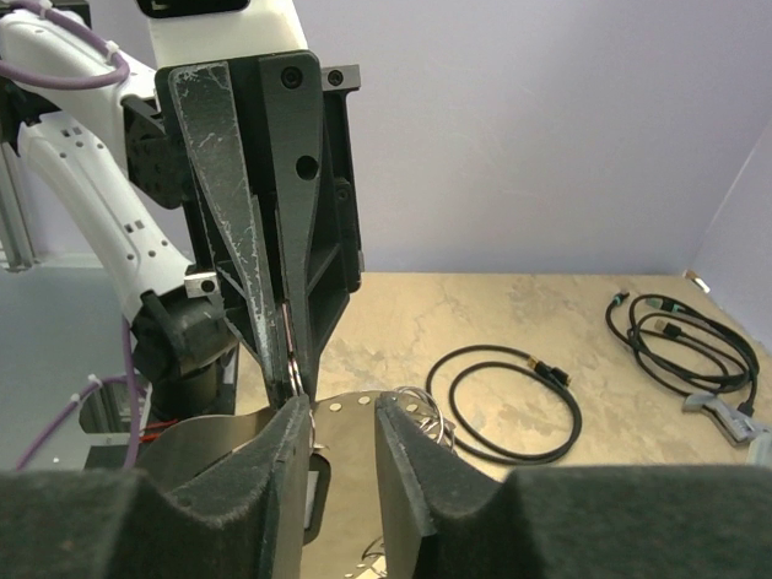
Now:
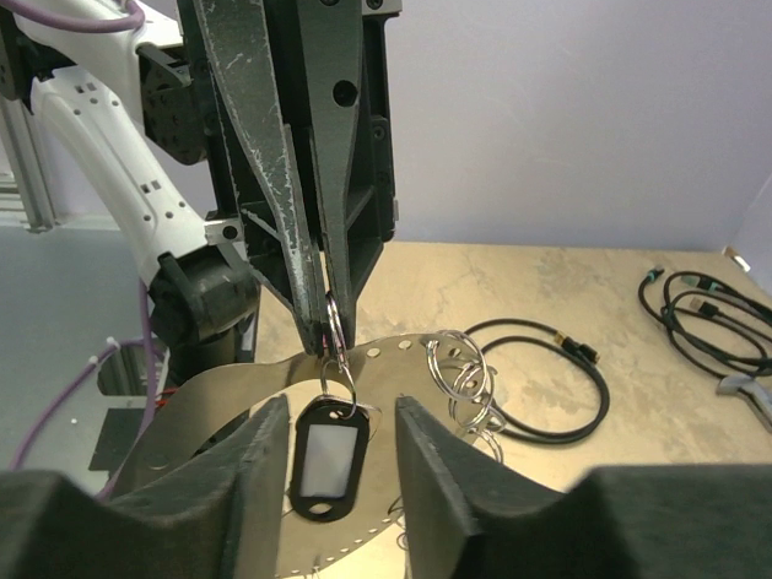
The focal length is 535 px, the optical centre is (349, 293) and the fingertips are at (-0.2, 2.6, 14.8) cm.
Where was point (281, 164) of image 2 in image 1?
[249, 235]
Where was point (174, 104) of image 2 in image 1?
[157, 155]
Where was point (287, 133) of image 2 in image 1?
[255, 204]
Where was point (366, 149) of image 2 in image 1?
[329, 212]
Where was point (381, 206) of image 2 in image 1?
[346, 261]
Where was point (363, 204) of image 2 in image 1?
[328, 262]
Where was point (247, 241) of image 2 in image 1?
[223, 294]
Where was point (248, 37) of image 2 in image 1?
[219, 118]
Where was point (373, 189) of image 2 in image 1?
[339, 246]
